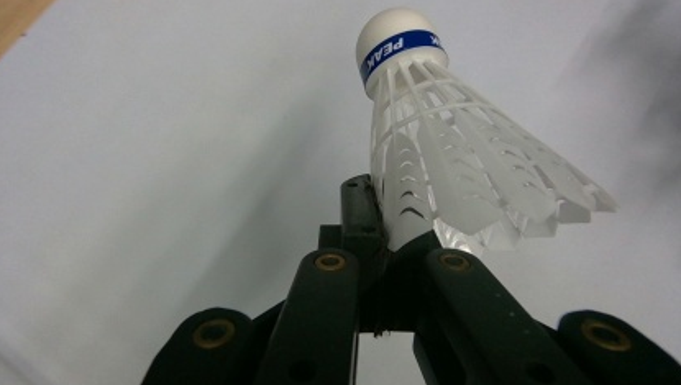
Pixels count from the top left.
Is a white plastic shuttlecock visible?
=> yes
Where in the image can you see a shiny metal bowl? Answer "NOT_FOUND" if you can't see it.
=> NOT_FOUND
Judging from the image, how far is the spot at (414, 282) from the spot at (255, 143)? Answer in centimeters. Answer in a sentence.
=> The actual distance between the spot at (414, 282) and the spot at (255, 143) is close to 16.1 centimeters.
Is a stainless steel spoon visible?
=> no
